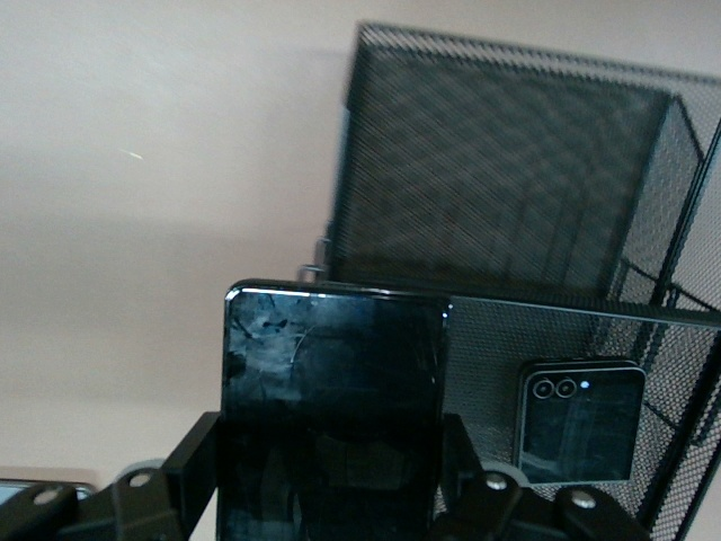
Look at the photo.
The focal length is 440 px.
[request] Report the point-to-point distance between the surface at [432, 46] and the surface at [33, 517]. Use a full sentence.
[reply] In the real scene, the surface at [432, 46] and the surface at [33, 517] are separated by 344 millimeters, point to point.
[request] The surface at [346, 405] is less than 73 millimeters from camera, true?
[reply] no
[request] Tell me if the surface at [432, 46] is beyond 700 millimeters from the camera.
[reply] no
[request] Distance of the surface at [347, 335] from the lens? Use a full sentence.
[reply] The image puts the surface at [347, 335] at a depth of 139 millimeters.
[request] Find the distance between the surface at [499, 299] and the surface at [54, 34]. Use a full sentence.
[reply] Going straight from the surface at [499, 299] to the surface at [54, 34] covers 366 millimeters.
